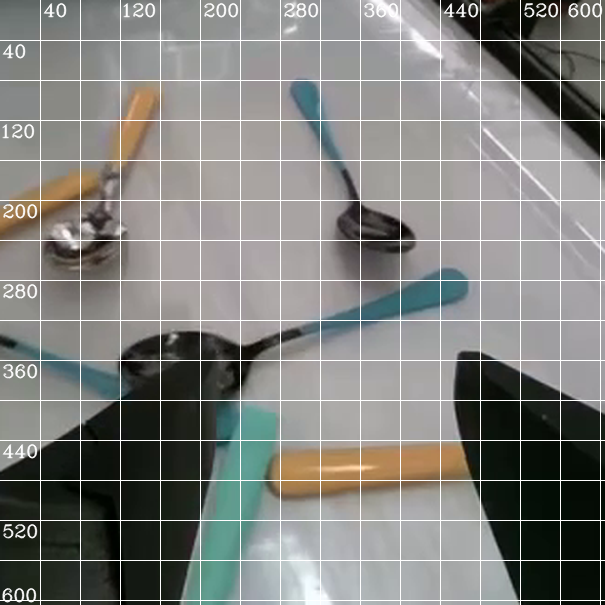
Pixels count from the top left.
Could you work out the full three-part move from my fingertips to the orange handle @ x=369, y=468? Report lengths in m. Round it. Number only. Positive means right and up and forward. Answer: [0.03, -0.12, 0.13]
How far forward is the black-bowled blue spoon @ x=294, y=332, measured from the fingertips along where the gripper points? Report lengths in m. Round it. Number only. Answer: 0.18
